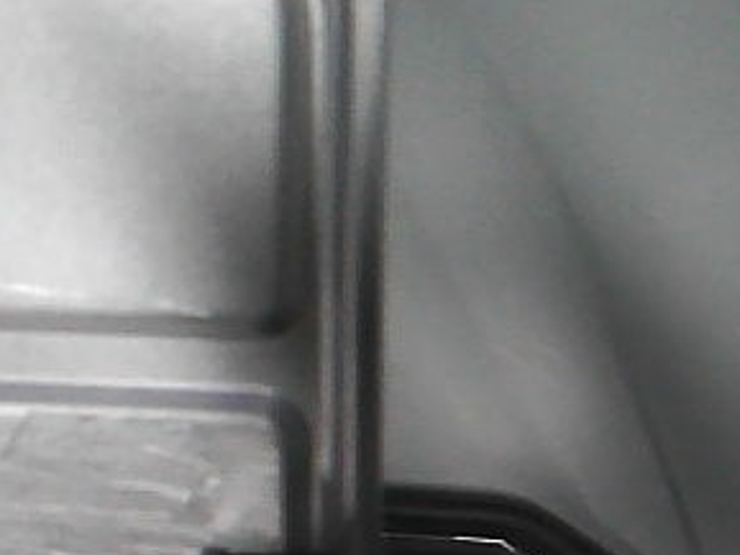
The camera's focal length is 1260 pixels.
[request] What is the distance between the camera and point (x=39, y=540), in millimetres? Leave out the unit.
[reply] 125
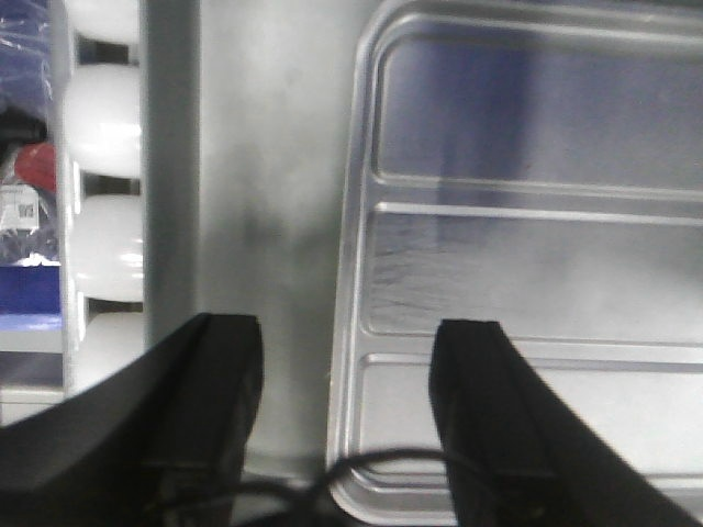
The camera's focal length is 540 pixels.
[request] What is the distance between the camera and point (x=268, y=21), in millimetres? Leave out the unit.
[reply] 155
